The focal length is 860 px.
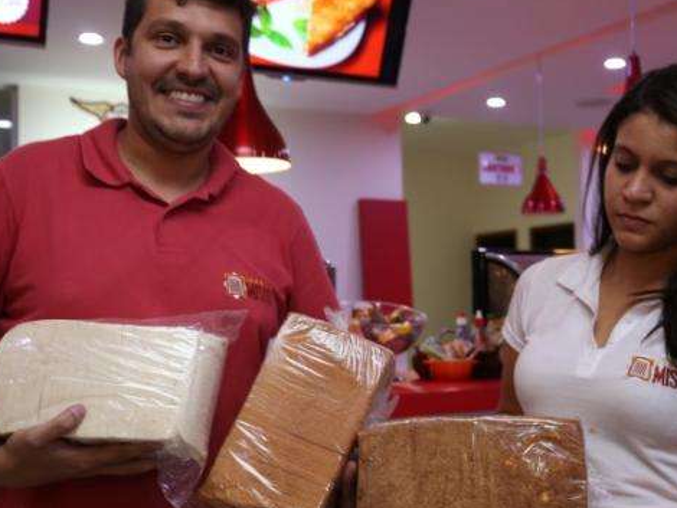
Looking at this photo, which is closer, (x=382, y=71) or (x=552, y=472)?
(x=552, y=472)

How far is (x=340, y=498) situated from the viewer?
131 cm

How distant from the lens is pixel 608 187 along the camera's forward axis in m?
1.41

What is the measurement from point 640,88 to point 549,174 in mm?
11015

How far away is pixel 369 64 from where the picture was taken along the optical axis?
370 centimetres

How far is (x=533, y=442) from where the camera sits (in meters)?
1.23

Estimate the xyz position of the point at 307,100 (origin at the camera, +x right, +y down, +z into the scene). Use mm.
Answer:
(-293, -1460, 8156)

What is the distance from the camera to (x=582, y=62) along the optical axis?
690cm

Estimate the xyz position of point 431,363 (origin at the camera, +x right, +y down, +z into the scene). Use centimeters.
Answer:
(31, 36, 285)

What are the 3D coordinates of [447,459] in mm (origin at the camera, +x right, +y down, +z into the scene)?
(159, 301, 1251)

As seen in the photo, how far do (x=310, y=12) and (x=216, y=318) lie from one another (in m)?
2.51

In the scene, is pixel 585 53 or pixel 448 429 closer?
pixel 448 429

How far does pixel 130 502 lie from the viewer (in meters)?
1.40

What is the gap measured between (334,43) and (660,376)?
267 cm

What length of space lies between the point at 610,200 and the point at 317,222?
7.27 metres

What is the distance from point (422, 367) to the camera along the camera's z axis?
9.46ft

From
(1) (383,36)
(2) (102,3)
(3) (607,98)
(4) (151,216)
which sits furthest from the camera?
(3) (607,98)

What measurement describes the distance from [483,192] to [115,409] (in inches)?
501

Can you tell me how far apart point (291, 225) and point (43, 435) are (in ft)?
2.13

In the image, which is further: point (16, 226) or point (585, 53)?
point (585, 53)

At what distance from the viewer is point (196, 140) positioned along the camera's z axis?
4.96 feet

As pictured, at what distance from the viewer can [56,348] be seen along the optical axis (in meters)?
1.25

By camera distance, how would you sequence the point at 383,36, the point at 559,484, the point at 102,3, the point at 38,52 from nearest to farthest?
the point at 559,484, the point at 383,36, the point at 102,3, the point at 38,52
